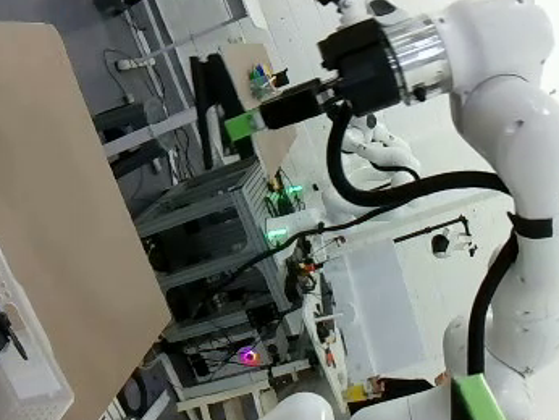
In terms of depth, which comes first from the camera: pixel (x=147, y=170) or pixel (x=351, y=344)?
pixel (x=351, y=344)
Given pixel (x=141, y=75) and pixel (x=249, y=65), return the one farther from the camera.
pixel (x=141, y=75)
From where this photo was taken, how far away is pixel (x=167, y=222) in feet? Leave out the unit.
8.3
